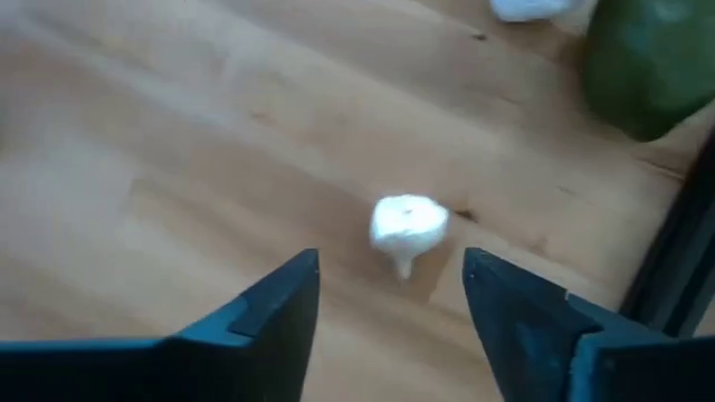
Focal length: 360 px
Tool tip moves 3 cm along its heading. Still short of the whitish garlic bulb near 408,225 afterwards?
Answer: yes
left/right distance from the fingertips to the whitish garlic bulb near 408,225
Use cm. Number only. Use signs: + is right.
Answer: 0.9
